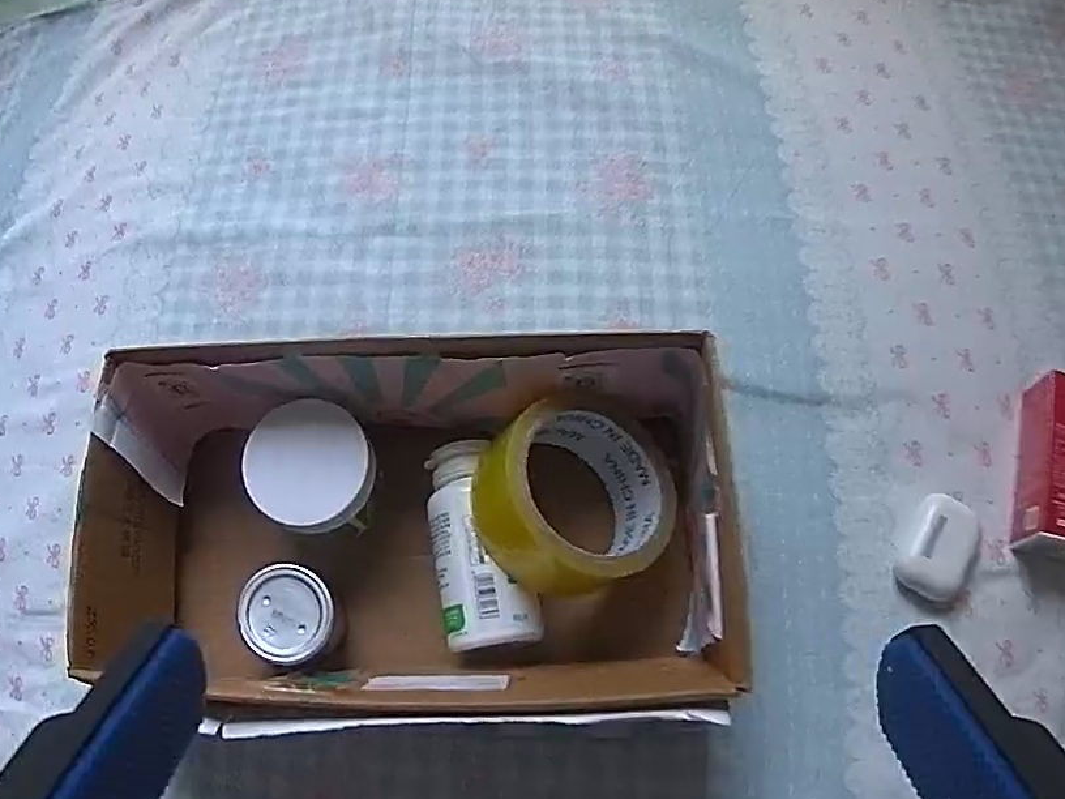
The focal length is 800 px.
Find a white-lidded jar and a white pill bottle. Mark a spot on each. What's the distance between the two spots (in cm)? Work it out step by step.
White-lidded jar: pixel (307, 475), depth ~ 38.7 cm
White pill bottle: pixel (479, 558), depth ~ 37.7 cm
Difference in the image plane ~ 9.5 cm
Depth difference = 38.7 - 37.7 = 1.0 cm
Distance = sqrt(difference in the image plane**2 + depth difference**2) = sqrt(9.5**2 + 1.0**2) = 9.6 cm
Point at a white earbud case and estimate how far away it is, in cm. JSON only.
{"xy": [936, 545], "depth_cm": 39.4}
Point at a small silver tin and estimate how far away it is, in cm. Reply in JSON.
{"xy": [290, 616], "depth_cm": 37.1}
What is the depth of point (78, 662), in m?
0.320
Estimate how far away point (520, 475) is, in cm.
35.5
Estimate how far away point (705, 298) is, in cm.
46.6
